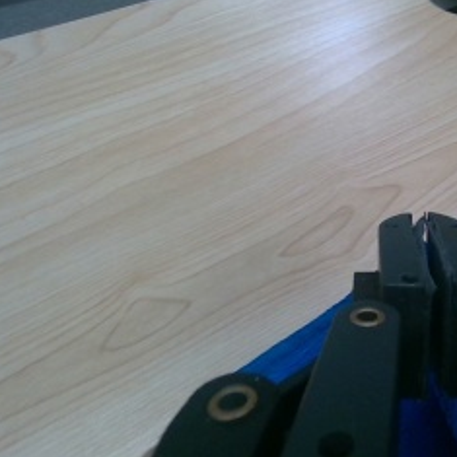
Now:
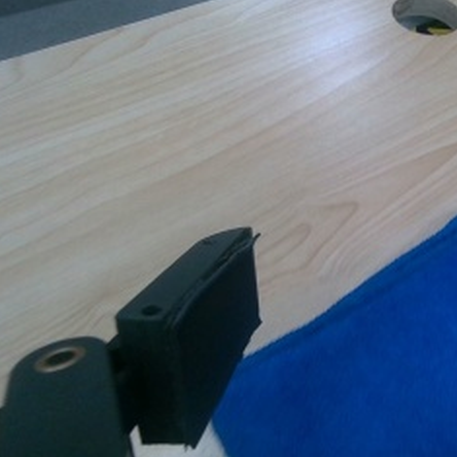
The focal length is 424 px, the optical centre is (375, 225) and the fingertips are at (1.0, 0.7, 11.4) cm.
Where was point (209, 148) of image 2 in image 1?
[241, 127]
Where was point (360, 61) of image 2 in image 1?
[395, 41]
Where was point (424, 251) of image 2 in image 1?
out of view
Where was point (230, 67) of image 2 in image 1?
[260, 44]
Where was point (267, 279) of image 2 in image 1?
[310, 263]
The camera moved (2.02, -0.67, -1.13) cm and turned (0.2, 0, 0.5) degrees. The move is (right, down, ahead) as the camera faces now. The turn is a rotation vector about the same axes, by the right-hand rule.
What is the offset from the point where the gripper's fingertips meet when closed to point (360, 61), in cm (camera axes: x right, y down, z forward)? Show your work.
Match in image 1: (395, 41)
Lens distortion: small
Without the rotation = (395, 41) rotated by (-0.2, 0, -0.5) degrees = (393, 43)
Parallax in x = 393 - 360 = 33 px
Pixels from centre = 393 - 375 = 18 px
Depth = (focal length * move right - pixels from centre * move ahead) / parallax = (424 * 2.02 - 18 * (-1.13)) / 33 = (856.48 - (-20.34)) / 33 = 876.82 / 33 = 26.6 cm
Right of the camera ≈ -1.0 cm
Down from the camera ≈ -10.4 cm
From the fingertips = (right, down, depth) - fingertips = (-1.0, -10.4, 26.6) - (1.0, 0.7, 11.4) = (-2.0, -11.1, 15.2) cm
Would closing now pinch that exact spot? no
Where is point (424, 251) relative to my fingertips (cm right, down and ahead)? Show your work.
Match in image 1: out of view, so can't triangulate
Depth by eye ≈ 18.6 cm
Right of the camera = (x - centre x) * depth / focal length = (424 - 375) * 18.6 / 424 = 2.1 cm
Down from the camera = (y - centre y) * depth / focal length = (251 - 225) * 18.6 / 424 = 1.1 cm
From the fingertips = (right, down, depth) - fingertips = (2.1, 1.1, 18.6) - (1.0, 0.7, 11.4) = (1.1, 0.4, 7.2) cm
Would closing now pinch that exact spot? no
